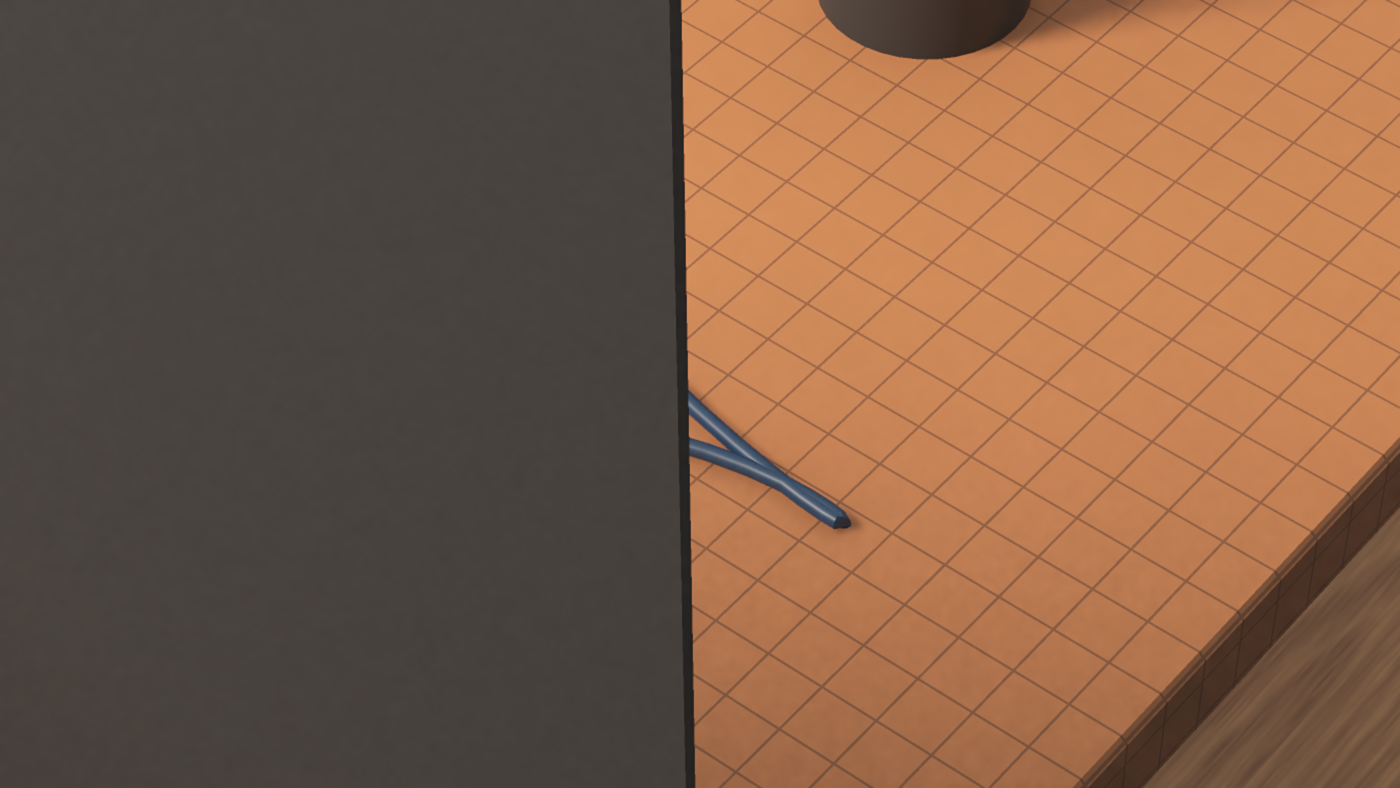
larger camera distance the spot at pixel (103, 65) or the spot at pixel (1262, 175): The spot at pixel (1262, 175).
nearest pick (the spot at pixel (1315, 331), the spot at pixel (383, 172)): The spot at pixel (383, 172).
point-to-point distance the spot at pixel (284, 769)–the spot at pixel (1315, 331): 36 cm.
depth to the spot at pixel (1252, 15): 106 cm.
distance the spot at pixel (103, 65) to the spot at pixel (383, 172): 5 cm.
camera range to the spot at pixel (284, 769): 72 cm.
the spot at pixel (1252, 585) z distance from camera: 92 cm.
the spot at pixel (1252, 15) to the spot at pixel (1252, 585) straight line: 21 cm.
